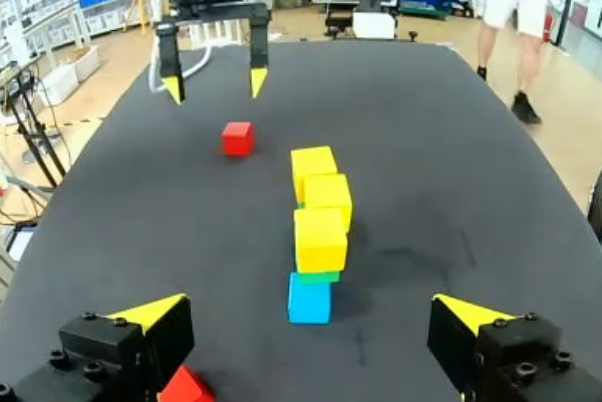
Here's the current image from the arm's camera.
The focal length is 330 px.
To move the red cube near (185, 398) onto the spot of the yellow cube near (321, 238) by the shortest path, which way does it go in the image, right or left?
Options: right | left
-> right
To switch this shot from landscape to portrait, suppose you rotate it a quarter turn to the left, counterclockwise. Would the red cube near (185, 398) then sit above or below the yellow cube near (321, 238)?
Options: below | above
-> below
